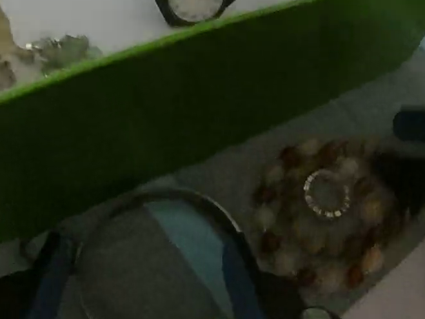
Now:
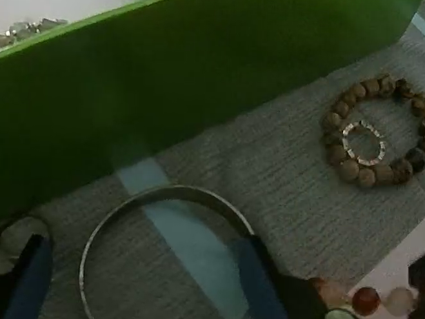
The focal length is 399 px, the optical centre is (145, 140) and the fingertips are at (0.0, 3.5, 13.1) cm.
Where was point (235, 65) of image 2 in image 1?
[254, 90]
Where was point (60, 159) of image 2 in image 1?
[87, 177]
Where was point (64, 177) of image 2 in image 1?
[87, 193]
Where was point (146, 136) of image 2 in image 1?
[166, 155]
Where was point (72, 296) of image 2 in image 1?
[92, 304]
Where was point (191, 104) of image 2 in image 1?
[212, 127]
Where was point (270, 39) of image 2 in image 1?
[288, 64]
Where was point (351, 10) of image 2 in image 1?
[364, 36]
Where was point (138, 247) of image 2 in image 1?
[154, 257]
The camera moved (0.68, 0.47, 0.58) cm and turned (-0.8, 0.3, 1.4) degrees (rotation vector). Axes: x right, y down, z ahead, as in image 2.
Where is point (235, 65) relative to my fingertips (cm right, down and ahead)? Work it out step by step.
In image 1: (254, 90)
Lens distortion: small
Corrected for the turn = (254, 90) rotated by (0.8, -0.3, -1.4) degrees = (251, 82)
Shift in y = 82 − 65 = 17 px
Pixels from centre = 82 − 140 = -58 px
Depth = (focal length × move down − pixels from centre × move ahead) / shift = (399 × 0.47 − (-58) × 0.58) / 17 = (187.53 − (-33.64)) / 17 = 221.17 / 17 = 13.0 cm
Right of the camera = (x − centre x) × depth / focal length = (235 − 145) × 13.0 / 399 = 2.9 cm
Down from the camera = (y − centre y) × depth / focal length = (65 − 140) × 13.0 / 399 = -2.4 cm
Offset = (right, down, depth) − fingertips = (2.9, -2.4, 13.0) − (0.0, 3.5, 13.1) = (2.9, -5.9, -0.1) cm
Between the fingers? no
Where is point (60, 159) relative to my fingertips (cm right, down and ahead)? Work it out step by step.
In image 1: (87, 177)
Lens distortion: small
Corrected for the turn = (87, 177) rotated by (0.8, -0.3, -1.4) degrees = (86, 173)
Shift in x = 86 − 60 = 26 px
Pixels from centre = 86 − 145 = -59 px
Depth = (focal length × move right − pixels from centre × move ahead) / shift = (399 × 0.68 − (-59) × 0.58) / 26 = (271.32 − (-34.22)) / 26 = 305.54 / 26 = 11.8 cm
Right of the camera = (x − centre x) × depth / focal length = (60 − 145) × 11.8 / 399 = -2.5 cm
Down from the camera = (y − centre y) × depth / focal length = (159 − 140) × 11.8 / 399 = 0.6 cm
Offset = (right, down, depth) − fingertips = (-2.5, 0.6, 11.8) − (0.0, 3.5, 13.1) = (-2.5, -2.9, -1.3) cm
Between the fingers? no
